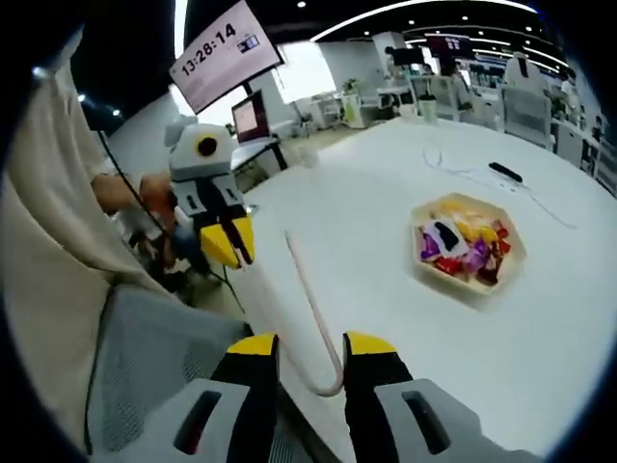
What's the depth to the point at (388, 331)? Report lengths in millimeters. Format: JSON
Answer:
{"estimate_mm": 227}
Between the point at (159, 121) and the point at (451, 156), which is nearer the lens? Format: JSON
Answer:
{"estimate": "point at (451, 156)"}
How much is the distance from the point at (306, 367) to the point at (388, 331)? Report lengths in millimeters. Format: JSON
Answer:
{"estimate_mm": 114}
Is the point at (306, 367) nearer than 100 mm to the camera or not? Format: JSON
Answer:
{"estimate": false}
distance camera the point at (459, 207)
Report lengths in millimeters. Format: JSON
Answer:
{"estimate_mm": 306}
